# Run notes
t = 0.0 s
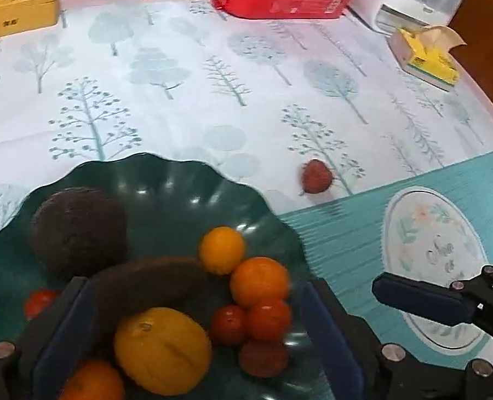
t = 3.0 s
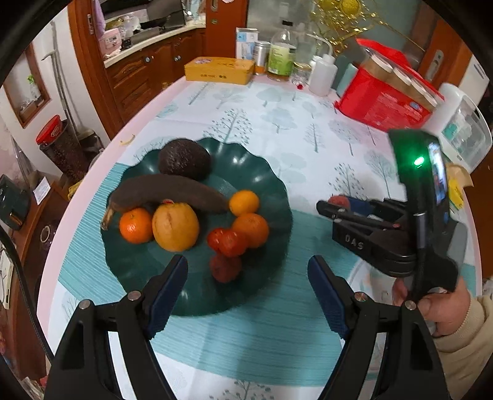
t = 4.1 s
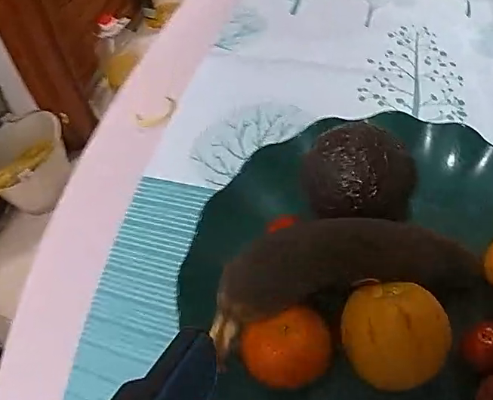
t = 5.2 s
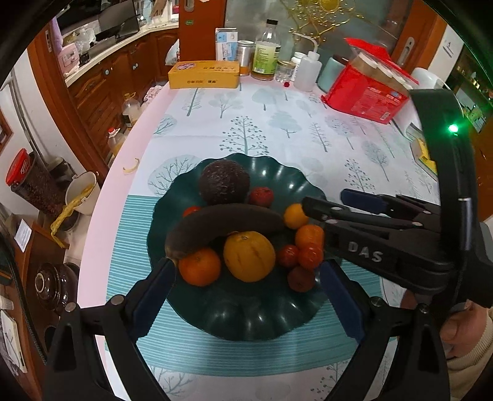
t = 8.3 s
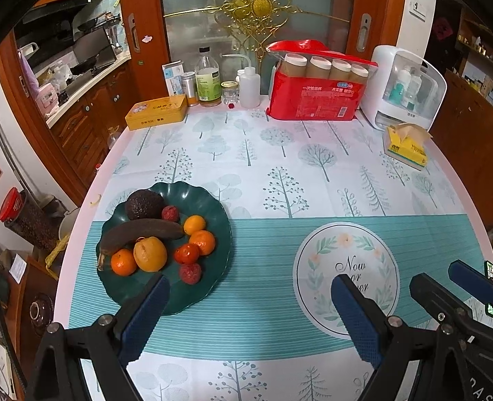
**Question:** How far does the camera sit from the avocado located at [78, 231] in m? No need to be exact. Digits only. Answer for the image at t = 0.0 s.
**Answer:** 0.17

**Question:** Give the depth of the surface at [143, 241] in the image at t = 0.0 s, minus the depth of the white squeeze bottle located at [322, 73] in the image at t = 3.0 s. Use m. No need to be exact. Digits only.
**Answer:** -0.14

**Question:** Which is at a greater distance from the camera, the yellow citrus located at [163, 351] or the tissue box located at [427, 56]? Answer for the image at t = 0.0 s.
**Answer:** tissue box

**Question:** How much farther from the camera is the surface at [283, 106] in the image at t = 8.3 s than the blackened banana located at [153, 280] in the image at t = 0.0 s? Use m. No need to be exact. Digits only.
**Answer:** 0.32

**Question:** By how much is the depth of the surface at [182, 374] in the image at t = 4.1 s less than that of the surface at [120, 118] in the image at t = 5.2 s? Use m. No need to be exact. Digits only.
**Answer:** 1.01

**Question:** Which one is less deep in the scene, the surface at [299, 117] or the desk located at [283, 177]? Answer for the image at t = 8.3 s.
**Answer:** desk located at [283, 177]

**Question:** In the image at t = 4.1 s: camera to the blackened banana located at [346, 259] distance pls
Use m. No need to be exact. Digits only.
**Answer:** 0.21

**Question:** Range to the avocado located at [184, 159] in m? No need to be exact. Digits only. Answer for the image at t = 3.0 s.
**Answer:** 0.21

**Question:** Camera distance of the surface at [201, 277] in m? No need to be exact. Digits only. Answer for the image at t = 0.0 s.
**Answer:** 0.22

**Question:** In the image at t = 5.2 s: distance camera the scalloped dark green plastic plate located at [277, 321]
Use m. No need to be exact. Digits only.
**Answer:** 0.17

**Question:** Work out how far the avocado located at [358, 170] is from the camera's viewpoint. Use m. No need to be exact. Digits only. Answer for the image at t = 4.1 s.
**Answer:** 0.23

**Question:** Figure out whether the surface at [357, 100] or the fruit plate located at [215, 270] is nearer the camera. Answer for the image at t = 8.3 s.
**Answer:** fruit plate located at [215, 270]

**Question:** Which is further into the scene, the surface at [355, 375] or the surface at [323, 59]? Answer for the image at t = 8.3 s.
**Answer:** surface at [323, 59]

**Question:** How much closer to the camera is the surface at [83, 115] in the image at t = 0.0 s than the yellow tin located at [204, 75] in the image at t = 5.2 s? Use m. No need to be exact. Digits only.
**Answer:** 0.08

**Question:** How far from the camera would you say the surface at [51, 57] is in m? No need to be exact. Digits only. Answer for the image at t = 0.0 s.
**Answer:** 0.31

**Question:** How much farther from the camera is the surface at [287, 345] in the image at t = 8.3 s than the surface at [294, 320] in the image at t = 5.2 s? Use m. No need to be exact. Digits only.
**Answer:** 0.06

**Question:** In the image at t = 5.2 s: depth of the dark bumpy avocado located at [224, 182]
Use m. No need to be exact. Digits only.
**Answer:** 0.20

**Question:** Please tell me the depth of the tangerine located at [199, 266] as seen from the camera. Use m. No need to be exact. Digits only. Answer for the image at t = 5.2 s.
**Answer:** 0.17

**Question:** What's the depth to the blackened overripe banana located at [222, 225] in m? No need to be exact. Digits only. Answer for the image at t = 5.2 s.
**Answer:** 0.18

